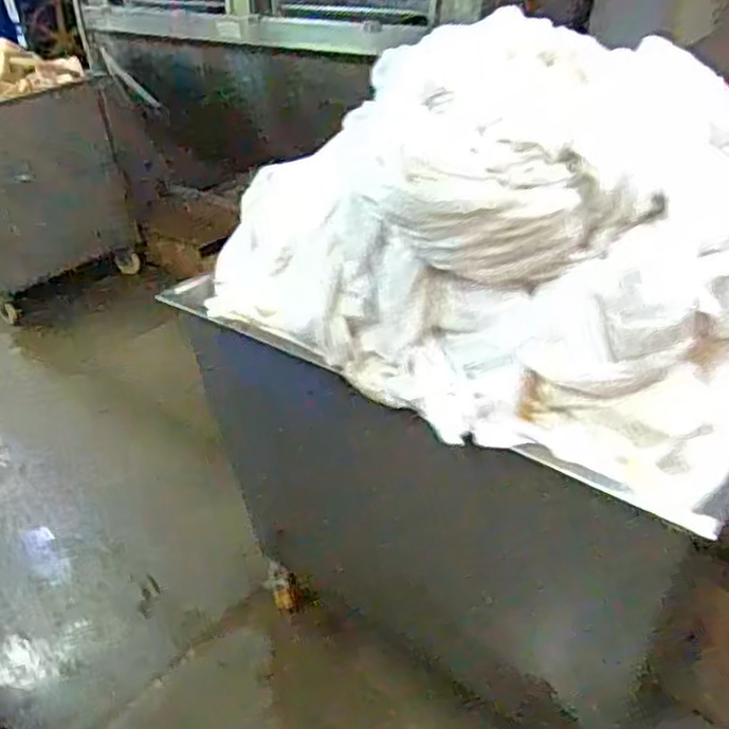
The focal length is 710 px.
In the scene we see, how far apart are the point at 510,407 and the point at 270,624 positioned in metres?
0.944

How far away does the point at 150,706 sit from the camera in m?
1.584

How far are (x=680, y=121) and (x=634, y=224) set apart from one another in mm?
225

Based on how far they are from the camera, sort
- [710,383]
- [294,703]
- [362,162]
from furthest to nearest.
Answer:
1. [294,703]
2. [362,162]
3. [710,383]

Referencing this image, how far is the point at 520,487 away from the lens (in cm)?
131.2

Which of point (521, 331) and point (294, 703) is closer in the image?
point (521, 331)

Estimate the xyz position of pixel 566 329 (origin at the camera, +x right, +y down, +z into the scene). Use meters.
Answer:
(0.256, -0.040, 0.915)

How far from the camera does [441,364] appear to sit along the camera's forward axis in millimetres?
975

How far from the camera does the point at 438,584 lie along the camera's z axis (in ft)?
4.402

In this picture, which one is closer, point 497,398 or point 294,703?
point 497,398

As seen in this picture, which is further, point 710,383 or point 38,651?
point 38,651

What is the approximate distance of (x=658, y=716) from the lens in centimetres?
120.5

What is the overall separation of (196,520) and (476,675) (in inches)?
43.11

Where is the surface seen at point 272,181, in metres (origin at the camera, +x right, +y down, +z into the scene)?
(-0.170, -0.329, 1.387)

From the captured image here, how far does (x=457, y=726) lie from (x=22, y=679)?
1.095 meters

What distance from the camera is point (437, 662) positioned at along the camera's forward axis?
131.6cm

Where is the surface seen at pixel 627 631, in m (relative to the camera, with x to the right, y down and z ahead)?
(0.493, 0.497, 1.263)

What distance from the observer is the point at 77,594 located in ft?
6.041

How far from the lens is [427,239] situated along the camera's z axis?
94.7 cm

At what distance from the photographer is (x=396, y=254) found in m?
1.020

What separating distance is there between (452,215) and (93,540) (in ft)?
5.265

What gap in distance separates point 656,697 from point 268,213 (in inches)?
44.38

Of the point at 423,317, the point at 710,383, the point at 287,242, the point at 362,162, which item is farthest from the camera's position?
the point at 287,242
